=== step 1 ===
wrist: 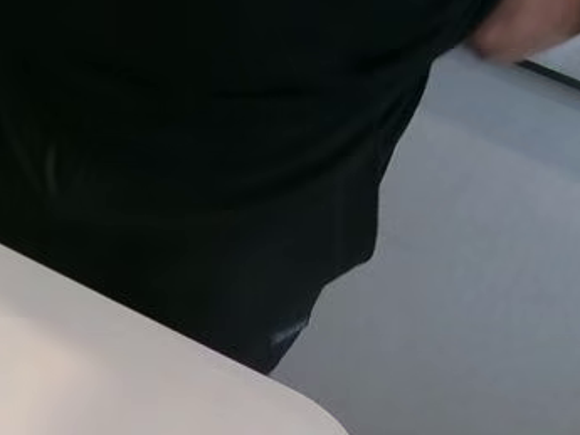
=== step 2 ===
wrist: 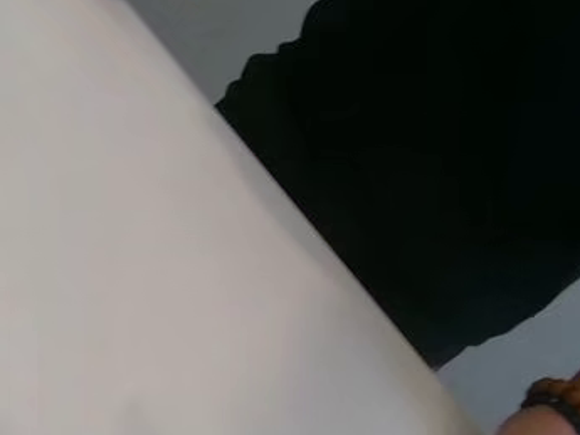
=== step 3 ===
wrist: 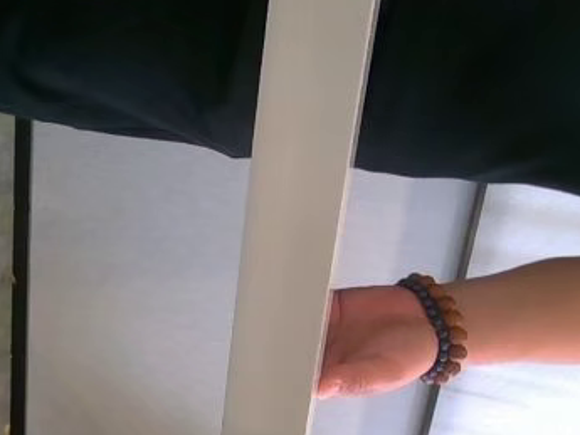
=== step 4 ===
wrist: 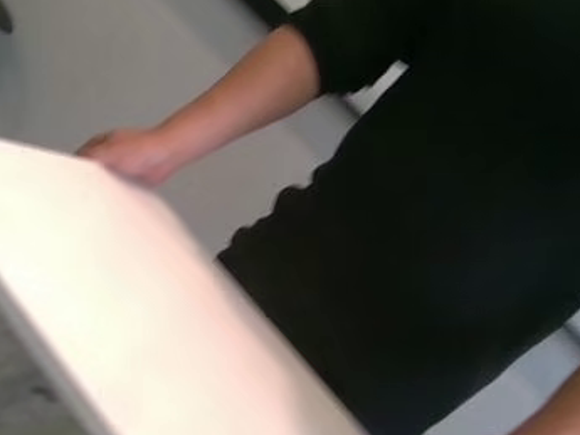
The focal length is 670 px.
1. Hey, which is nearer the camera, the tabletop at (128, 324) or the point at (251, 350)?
The tabletop at (128, 324)
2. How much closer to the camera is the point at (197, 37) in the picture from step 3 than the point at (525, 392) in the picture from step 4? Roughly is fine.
2 ft
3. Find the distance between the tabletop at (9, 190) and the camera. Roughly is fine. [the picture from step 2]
~1 ft
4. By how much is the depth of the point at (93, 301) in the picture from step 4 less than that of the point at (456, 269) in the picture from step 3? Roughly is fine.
3 ft
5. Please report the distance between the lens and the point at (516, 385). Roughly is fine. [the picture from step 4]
~4 ft
